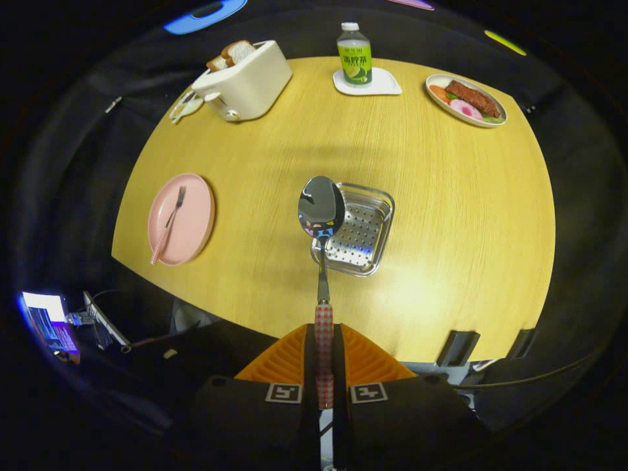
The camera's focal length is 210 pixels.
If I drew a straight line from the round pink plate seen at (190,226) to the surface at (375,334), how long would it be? 40.6 cm
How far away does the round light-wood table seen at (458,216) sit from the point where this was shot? 26.8 cm
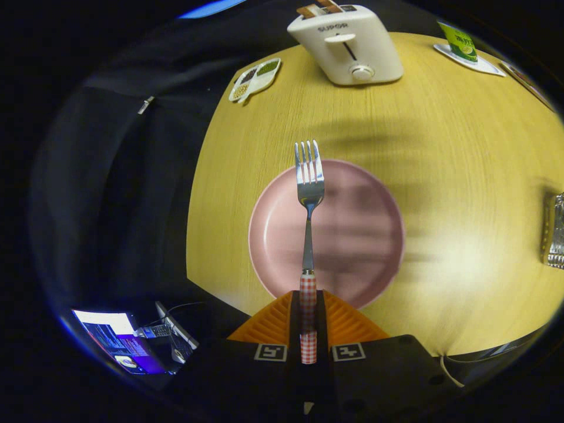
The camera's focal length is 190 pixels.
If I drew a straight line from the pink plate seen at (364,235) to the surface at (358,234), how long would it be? 0.8 cm
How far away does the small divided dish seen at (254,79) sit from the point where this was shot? 37.5 cm
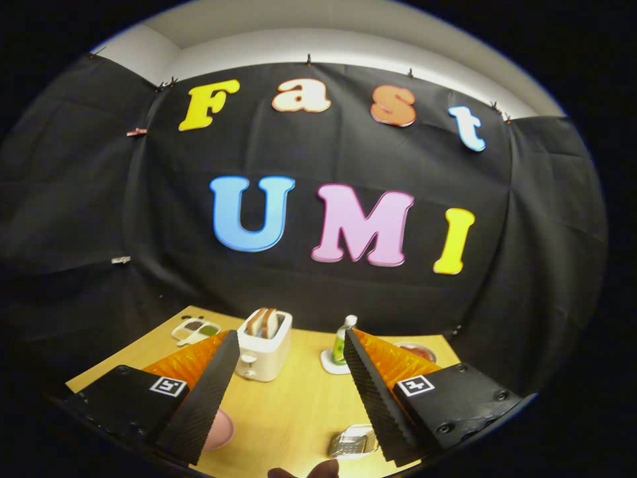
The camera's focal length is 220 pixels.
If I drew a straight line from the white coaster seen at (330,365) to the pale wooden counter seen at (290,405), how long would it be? 20.8 cm
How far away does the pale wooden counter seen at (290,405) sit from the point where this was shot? 37.8 cm
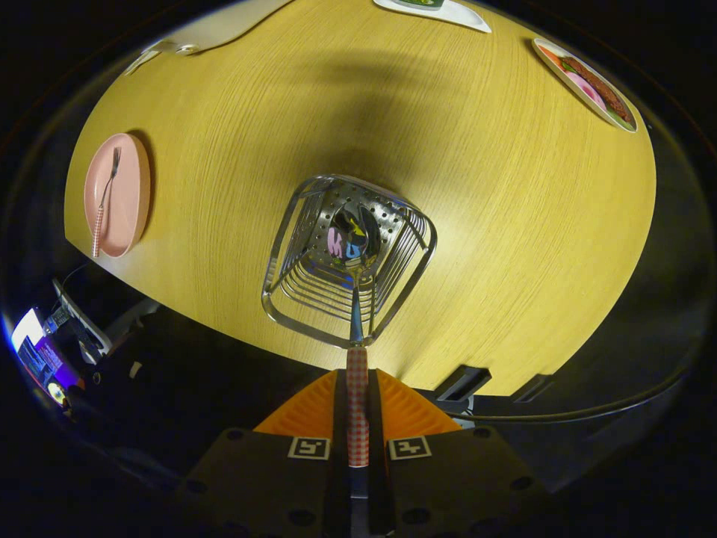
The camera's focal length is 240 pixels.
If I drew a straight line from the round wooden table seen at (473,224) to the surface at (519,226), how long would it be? 4.6 cm
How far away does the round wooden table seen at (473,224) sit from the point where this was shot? 19.4 cm
